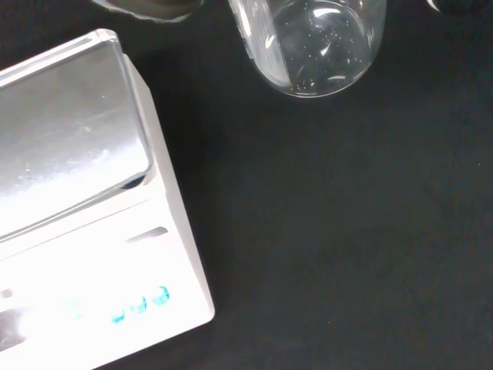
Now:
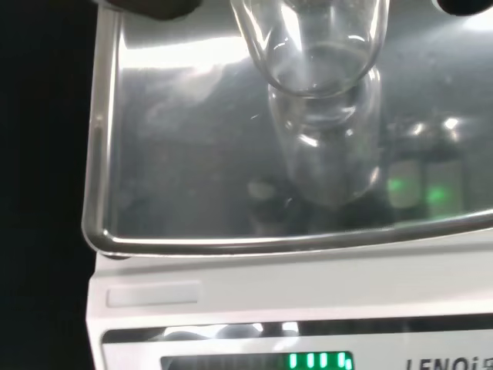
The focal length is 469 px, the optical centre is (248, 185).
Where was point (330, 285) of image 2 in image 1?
[54, 252]
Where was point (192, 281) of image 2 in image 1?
out of view
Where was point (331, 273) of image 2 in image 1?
[55, 246]
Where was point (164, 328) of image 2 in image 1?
out of view
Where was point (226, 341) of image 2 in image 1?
[3, 302]
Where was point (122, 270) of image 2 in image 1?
out of view
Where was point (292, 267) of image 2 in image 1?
[34, 250]
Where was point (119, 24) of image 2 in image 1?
out of view
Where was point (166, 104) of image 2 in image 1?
out of view
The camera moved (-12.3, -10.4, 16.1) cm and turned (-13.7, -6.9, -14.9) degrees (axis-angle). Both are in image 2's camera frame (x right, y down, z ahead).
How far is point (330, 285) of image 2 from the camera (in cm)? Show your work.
Same point in image 1: (54, 252)
Lens distortion: small
Corrected for the turn = (54, 252) rotated by (13.7, 6.9, 14.9) degrees = (120, 97)
Disparity in x = 120 - 330 = -210 px
Pixels from centre = 120 - 248 = -128 px
Depth = (focal length · move right - pixels from centre · move ahead) / disparity = (469 · (-12.3) - (-128) · 16.1) / (-210) = (-5768.7 - (-2060.8)) / (-210) = -3707.9 / (-210) = 17.7 cm
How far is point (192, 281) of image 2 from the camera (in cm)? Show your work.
Same point in image 1: out of view, so can't triangulate
Depth by eye ≈ 19.4 cm
